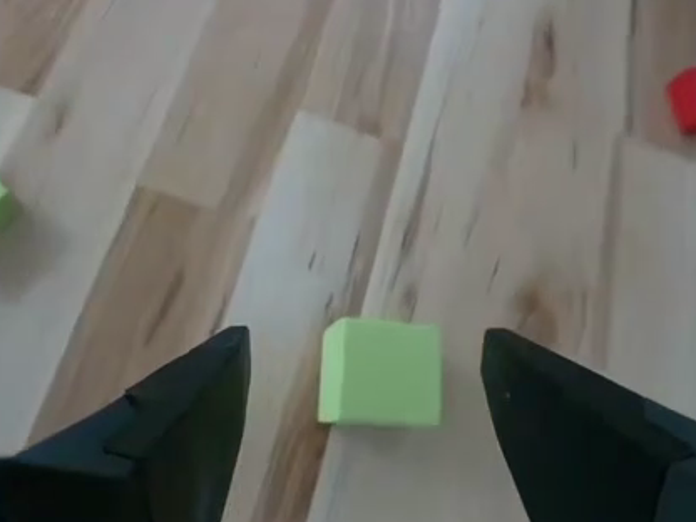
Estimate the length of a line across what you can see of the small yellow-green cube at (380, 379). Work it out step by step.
Actual span ≈ 3.0 cm
Opposite edges: (379, 425), (382, 319)
Span in the image = √((382 - 379)² + (425 - 319)²) = 106 px
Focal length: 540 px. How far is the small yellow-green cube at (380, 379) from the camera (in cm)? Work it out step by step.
Depth = focal length · actual span / span in the image = 540 · 3.0 / 106 = 15.3 cm
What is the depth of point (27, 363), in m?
0.162
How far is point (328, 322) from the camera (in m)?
0.183
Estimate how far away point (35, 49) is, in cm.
19.0
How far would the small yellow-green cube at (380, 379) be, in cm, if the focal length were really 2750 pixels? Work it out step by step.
Depth = focal length · actual span / span in the image = 2750 · 3.0 / 106 = 77.8 cm
